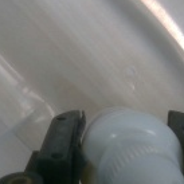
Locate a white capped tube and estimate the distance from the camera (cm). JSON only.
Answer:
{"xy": [133, 171], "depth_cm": 7.2}

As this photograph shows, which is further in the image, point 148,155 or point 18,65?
point 18,65

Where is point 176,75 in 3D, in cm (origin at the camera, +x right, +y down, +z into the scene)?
(4.6, -0.9, 15.8)

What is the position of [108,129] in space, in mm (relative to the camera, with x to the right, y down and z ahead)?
(5, 12, 89)

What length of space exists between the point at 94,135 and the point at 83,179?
14 mm

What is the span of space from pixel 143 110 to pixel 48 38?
0.06 metres

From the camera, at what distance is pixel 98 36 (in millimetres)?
156

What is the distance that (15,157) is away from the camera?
0.17 metres

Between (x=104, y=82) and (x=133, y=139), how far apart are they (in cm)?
8.0

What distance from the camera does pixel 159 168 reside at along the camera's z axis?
0.233 ft

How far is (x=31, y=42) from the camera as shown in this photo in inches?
6.20

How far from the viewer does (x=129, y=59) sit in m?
0.16

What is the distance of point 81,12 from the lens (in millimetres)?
154

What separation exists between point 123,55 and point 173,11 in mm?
34

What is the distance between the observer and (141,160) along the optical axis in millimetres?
74

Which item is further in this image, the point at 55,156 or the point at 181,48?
the point at 181,48

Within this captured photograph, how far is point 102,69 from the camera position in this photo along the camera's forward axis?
159 millimetres
